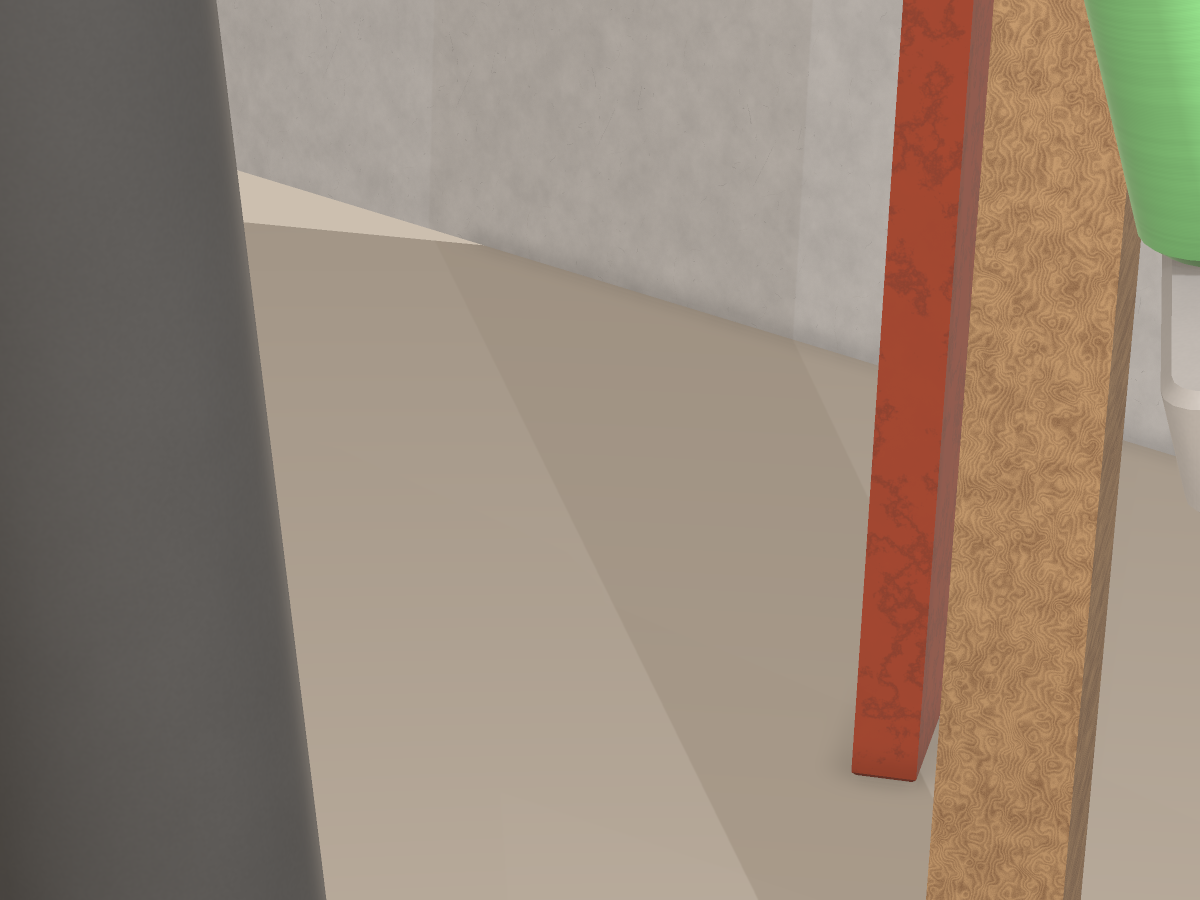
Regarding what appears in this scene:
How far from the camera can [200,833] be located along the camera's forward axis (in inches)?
18.42

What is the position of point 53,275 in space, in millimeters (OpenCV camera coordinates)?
(-71, -23, 431)

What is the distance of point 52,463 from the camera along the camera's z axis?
44.1cm

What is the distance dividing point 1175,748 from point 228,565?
2954 millimetres

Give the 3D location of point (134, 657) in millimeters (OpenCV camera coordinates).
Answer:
(-64, 28, 454)

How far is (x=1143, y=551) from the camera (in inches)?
153.69

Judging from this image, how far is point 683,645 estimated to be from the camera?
355.2 cm

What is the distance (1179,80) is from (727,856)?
2.468m

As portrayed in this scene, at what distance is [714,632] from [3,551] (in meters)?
3.158

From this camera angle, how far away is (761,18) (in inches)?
183.11

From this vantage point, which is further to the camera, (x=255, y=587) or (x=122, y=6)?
(x=255, y=587)

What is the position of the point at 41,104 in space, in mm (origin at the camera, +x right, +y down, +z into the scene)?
(-71, -44, 423)

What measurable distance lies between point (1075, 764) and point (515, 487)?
1753 millimetres

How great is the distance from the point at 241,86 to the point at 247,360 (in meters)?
5.148

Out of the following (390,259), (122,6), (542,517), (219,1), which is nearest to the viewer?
(122,6)

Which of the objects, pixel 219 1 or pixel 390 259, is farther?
pixel 219 1

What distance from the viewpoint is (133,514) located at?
1.465ft

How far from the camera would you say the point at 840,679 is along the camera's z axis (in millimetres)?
3476

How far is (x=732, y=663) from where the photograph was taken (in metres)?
3.507

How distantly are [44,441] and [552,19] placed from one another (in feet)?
14.986

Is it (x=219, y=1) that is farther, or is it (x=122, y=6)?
(x=219, y=1)

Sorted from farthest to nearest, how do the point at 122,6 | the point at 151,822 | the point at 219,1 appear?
1. the point at 219,1
2. the point at 151,822
3. the point at 122,6

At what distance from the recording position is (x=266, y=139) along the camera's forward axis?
5.520 metres
